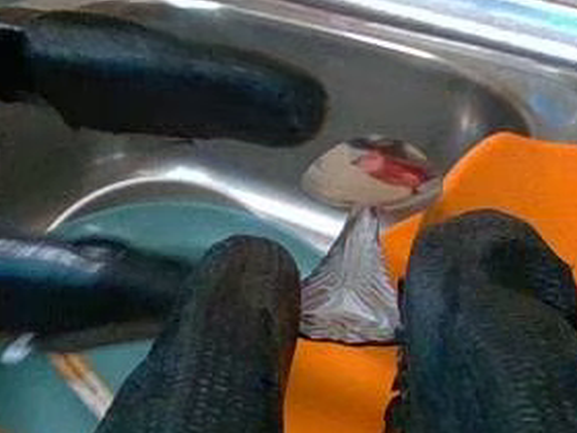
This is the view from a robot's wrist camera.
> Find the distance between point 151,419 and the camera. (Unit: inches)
About 2.7 in.
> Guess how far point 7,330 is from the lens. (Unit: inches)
About 6.0 in.
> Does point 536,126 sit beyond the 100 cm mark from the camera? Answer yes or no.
No.
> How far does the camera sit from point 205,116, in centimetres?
About 16.9 cm.
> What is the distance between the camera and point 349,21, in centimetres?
About 56.9 cm.
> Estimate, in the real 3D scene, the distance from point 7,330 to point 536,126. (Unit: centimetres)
About 36.2 cm.
